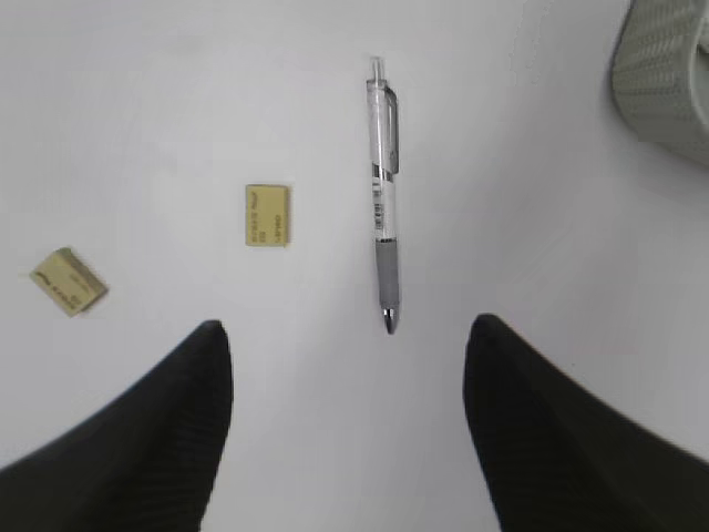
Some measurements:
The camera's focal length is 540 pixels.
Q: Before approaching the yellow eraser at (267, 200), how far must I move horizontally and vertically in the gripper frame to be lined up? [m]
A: Left 0.041 meters / down 0.023 meters.
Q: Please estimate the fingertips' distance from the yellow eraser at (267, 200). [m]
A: Roughly 0.176 meters.
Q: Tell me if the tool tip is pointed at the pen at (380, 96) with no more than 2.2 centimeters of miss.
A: No.
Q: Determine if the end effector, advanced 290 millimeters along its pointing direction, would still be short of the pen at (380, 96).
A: No.
